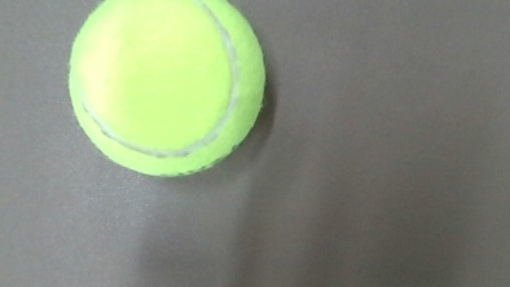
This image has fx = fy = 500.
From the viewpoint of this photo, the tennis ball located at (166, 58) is 15.0cm away.
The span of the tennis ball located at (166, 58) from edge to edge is 6.2cm.
